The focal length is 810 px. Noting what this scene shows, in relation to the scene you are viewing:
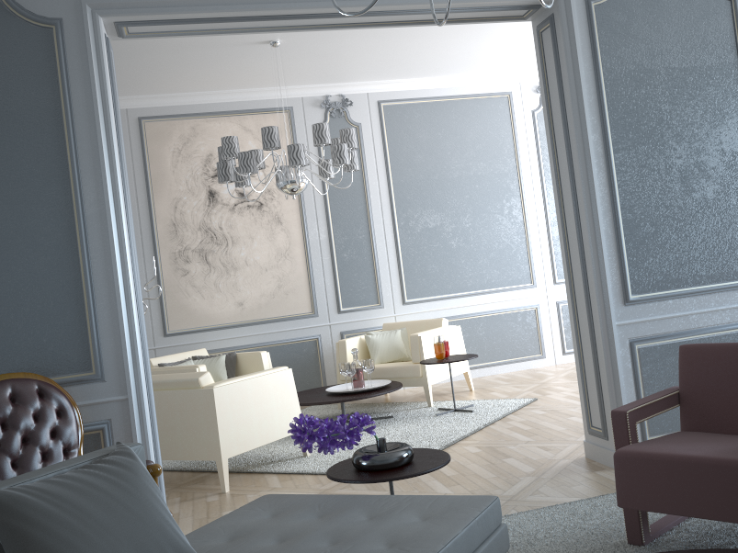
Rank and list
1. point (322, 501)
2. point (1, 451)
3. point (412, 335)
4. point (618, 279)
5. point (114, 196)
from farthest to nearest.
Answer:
point (412, 335), point (618, 279), point (114, 196), point (1, 451), point (322, 501)

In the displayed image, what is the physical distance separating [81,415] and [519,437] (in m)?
2.47

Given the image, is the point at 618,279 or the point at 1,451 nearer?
the point at 1,451

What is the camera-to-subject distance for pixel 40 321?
10.5 feet

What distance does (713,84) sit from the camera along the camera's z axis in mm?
3859

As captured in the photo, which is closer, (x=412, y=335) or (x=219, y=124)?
(x=412, y=335)

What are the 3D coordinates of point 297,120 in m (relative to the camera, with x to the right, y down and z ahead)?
(-0.62, -1.36, 7.11)

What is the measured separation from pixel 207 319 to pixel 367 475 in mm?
4547

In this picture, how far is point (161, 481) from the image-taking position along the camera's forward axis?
3.38 metres

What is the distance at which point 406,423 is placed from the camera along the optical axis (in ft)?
18.1

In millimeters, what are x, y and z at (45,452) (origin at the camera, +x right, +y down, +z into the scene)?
(-1154, 628, 2977)

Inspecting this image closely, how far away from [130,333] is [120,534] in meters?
1.66

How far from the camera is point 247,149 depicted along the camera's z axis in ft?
23.0

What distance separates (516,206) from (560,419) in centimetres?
293

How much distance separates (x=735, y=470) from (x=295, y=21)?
2549mm

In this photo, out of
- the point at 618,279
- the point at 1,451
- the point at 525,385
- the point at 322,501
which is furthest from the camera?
the point at 525,385

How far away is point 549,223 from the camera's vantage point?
7.56 metres

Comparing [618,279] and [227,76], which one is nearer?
[618,279]

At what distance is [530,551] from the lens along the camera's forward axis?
2797 millimetres

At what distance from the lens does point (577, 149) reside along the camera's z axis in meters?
3.72

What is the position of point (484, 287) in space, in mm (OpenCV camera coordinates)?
(1061, 105, 7424)

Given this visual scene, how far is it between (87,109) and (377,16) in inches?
51.4

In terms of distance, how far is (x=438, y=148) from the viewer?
737 centimetres
